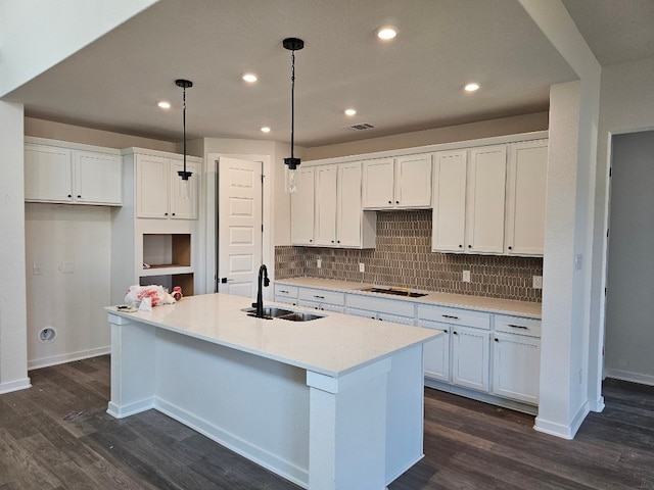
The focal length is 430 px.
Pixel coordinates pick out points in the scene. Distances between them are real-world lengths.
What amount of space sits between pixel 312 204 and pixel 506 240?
2.44 meters

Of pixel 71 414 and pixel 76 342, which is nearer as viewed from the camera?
pixel 71 414

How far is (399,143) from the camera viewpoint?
16.6ft

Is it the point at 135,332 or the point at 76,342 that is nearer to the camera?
the point at 135,332

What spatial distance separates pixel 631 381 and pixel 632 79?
9.83 ft

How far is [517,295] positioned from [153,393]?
134 inches

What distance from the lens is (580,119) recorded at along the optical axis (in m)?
3.15

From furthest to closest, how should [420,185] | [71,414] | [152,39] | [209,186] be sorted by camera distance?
1. [209,186]
2. [420,185]
3. [71,414]
4. [152,39]

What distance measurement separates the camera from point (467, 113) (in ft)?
13.5

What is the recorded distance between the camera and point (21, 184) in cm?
402

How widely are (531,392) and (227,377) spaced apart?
240 centimetres

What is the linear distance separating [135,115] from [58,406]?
9.09 feet

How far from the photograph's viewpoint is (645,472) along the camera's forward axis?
2744 mm

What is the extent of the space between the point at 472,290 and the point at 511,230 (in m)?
0.87

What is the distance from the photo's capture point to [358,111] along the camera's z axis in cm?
410

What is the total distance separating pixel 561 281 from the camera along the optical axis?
10.5 ft

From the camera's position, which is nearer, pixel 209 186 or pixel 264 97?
pixel 264 97

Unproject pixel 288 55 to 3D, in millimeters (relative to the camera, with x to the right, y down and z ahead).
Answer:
(-244, -1208, 2771)

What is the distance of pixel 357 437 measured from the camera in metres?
2.19

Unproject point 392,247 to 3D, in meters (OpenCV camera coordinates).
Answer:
(0.77, 0.03, 5.09)

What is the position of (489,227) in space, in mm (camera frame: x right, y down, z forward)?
(1491, -164, 3979)

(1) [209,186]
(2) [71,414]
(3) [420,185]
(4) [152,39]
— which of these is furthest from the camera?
(1) [209,186]

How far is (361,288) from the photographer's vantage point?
194 inches
